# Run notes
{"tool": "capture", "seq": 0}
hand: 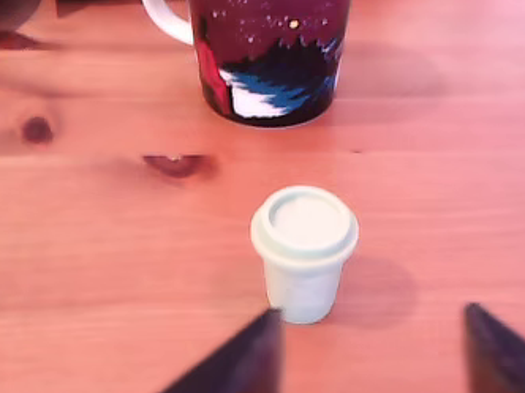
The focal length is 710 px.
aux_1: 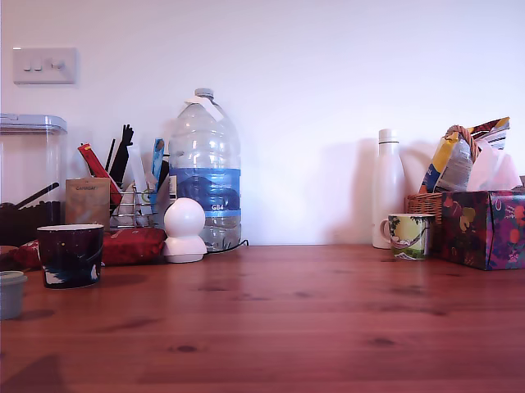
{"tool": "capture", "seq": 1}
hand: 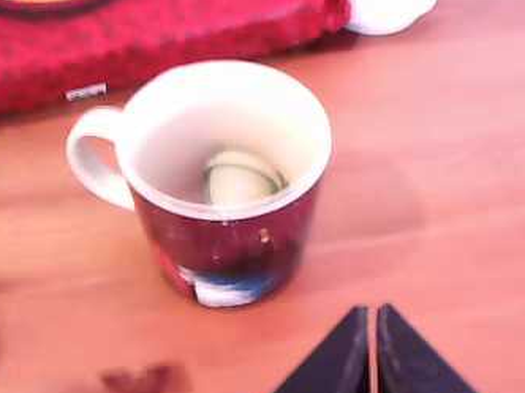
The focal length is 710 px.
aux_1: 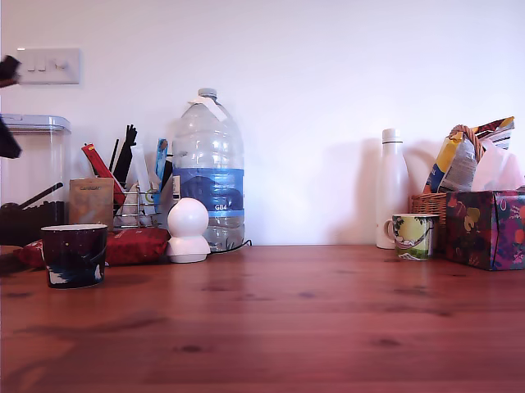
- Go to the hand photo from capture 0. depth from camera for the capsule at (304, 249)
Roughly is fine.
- 23 centimeters
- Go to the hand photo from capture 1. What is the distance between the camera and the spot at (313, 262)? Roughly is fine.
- 34 centimeters
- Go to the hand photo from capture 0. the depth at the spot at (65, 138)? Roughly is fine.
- 35 centimeters
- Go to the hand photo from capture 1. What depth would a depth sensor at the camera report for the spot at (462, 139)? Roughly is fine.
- 39 centimeters
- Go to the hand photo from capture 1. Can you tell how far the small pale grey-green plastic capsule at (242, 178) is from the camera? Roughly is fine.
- 31 centimeters
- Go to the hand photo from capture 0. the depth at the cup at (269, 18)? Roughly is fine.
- 31 centimeters
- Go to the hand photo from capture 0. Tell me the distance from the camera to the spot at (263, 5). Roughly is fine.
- 30 centimeters
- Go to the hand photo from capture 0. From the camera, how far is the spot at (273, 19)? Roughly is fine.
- 31 centimeters
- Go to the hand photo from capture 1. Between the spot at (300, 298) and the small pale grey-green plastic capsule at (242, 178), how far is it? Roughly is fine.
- 6 centimeters
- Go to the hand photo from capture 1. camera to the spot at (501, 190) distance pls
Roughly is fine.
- 37 centimeters
